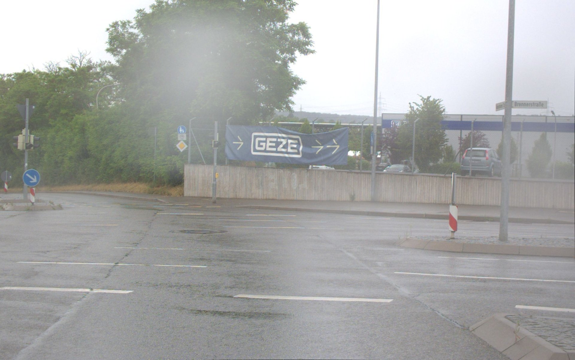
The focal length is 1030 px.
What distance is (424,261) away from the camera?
1673 centimetres

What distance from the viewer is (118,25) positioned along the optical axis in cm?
5891

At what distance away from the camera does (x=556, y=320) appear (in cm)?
936

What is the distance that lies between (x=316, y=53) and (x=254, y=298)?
39.6m

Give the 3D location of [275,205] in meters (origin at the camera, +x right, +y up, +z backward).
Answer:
(-0.35, -1.03, -36.96)

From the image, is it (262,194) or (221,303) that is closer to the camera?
(221,303)

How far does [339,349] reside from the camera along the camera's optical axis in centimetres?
849

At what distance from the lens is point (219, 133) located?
50006 mm

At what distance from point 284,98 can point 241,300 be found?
37.9m

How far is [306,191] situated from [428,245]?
23.1m

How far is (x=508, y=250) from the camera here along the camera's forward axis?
1855cm

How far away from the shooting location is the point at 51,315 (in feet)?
33.7

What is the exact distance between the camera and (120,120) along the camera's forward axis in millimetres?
72273

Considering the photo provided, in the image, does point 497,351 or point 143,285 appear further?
point 143,285

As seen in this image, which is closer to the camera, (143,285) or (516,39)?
(143,285)

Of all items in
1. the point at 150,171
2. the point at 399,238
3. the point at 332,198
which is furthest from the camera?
the point at 150,171

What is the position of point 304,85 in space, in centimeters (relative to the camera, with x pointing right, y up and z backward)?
(90, 431, -4909)

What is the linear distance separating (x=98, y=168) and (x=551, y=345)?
70305 mm

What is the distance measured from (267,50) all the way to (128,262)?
32.7 m

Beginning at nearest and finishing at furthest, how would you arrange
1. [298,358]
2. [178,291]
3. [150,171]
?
[298,358], [178,291], [150,171]

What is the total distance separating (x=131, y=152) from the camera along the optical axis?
221 ft

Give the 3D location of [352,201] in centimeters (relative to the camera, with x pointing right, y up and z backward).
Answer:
(263, -97, -4015)

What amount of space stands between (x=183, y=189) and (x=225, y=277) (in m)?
37.0
